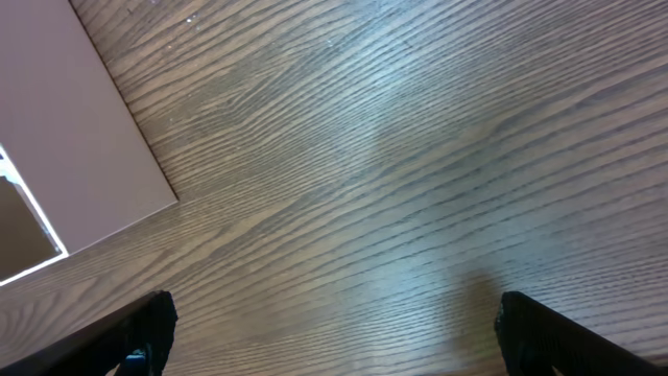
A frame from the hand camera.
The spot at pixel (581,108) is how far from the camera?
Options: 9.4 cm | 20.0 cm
20.0 cm
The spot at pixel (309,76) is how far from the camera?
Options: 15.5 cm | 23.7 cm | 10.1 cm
23.7 cm
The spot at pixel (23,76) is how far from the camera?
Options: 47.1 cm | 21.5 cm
21.5 cm
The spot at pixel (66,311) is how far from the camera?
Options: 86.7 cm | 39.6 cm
39.6 cm
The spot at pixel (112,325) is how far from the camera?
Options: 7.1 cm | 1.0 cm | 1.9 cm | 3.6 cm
7.1 cm
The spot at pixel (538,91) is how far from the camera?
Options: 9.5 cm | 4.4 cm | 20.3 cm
20.3 cm
